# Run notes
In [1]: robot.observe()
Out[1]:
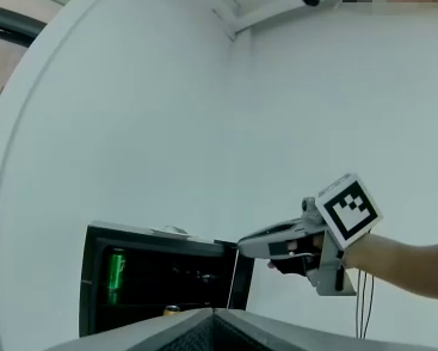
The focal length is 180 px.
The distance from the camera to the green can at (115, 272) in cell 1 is 0.381 metres.
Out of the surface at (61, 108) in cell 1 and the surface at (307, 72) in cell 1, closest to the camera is the surface at (61, 108) in cell 1.
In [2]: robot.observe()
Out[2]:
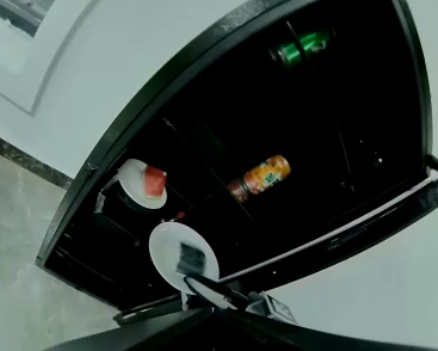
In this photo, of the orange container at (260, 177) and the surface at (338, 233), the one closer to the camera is the surface at (338, 233).
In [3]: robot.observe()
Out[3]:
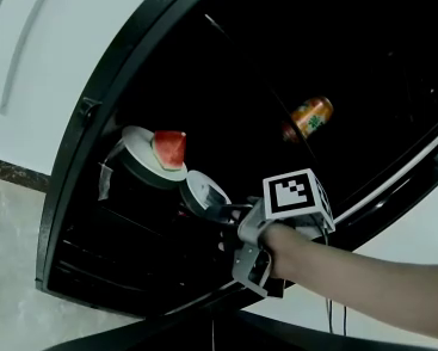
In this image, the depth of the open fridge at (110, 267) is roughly 0.424 metres.
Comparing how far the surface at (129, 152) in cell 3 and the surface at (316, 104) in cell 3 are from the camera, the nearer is the surface at (129, 152) in cell 3.
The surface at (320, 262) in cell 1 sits 0.184 metres from the camera.
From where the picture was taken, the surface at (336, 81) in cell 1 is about 0.878 metres away.
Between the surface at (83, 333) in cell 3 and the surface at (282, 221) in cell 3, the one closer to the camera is the surface at (282, 221) in cell 3.
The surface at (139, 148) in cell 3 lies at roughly 0.313 metres from the camera.
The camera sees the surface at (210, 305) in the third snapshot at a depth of 0.344 metres.
